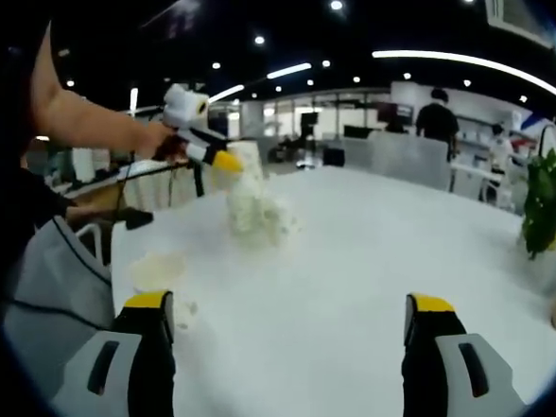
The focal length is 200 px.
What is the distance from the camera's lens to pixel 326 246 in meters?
0.391

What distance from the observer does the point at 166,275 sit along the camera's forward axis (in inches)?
7.24

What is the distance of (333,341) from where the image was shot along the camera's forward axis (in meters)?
0.191

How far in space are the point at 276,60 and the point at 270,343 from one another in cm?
489.5

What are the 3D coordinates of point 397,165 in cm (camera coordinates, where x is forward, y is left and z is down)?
(95.5, -66.2, -23.7)

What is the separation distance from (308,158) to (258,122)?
1.780 meters

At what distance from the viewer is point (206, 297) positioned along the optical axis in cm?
26.3

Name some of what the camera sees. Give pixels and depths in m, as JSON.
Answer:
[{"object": "loose cup", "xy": [159, 270], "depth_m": 0.190}]

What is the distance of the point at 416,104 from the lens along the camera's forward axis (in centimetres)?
341.0

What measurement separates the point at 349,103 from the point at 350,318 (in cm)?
566.9

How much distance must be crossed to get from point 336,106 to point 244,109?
8.468 ft

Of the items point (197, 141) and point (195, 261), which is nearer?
point (197, 141)

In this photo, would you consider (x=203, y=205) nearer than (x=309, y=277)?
No

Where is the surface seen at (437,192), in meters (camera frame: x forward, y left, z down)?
(0.734, -0.759, -0.076)

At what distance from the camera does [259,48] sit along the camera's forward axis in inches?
119.77

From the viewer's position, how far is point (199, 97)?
0.289 metres

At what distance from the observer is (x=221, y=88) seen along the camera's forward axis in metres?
4.849

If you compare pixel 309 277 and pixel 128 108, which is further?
pixel 128 108
